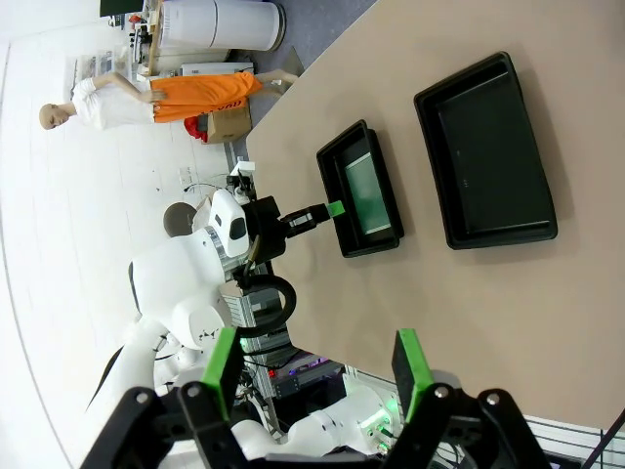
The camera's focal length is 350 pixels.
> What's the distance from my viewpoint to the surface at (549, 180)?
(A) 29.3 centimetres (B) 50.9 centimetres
A
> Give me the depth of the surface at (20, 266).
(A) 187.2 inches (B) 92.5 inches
B
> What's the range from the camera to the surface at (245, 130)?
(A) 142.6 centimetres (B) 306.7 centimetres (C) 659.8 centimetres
B
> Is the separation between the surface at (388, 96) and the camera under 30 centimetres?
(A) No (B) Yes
A
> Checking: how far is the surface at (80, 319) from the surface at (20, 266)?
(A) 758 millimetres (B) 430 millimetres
A
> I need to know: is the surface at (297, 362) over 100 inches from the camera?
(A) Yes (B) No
B
